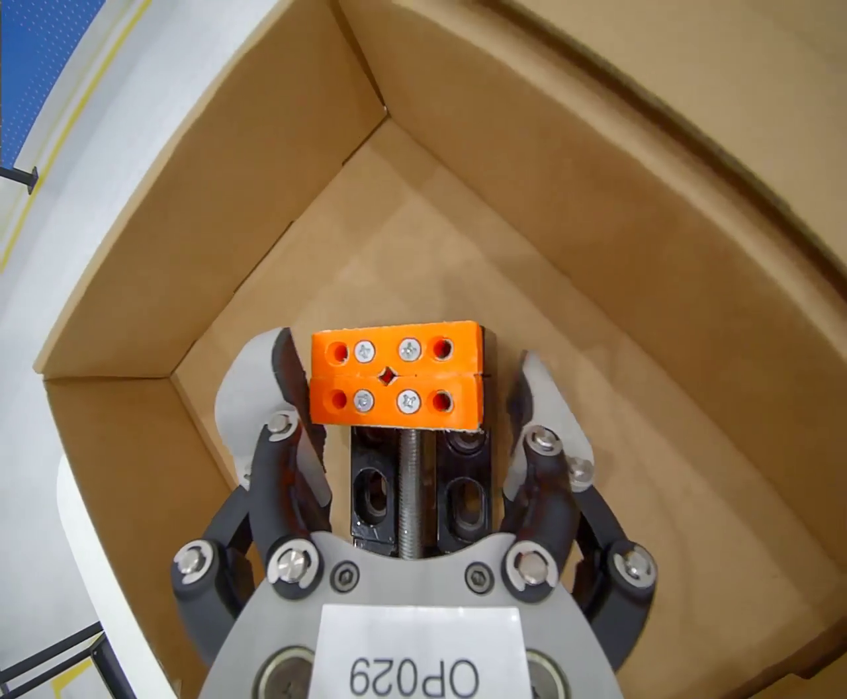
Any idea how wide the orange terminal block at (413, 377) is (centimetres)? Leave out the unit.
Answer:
3.1
